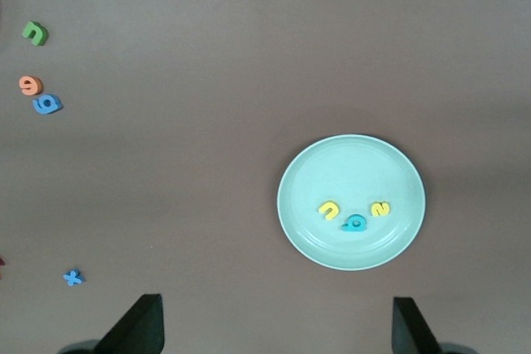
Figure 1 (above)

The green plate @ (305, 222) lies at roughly 56cm from the camera.
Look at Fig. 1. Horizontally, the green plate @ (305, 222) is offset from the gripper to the right.
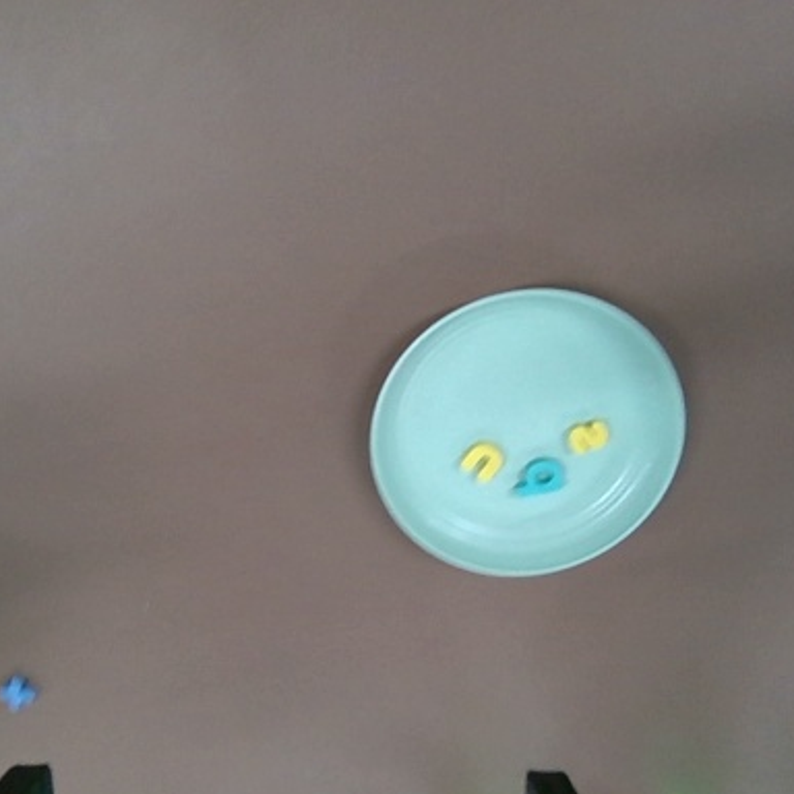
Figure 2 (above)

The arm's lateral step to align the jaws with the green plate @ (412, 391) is 5cm to the right.
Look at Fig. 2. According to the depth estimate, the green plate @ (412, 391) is 52cm from the camera.
